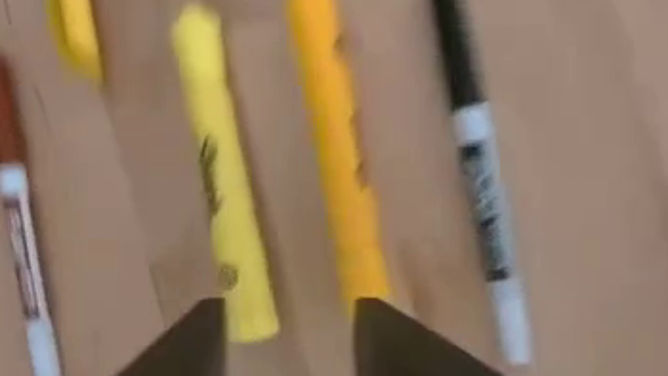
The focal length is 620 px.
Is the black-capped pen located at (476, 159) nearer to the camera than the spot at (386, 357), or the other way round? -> The spot at (386, 357)
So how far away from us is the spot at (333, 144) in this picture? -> Around 21.6 centimetres
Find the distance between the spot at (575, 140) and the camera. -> Around 23.0 centimetres
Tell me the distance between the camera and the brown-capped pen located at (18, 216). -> Around 22.0 centimetres
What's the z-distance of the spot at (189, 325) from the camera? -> Around 8.8 centimetres
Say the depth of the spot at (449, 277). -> Around 22.8 centimetres
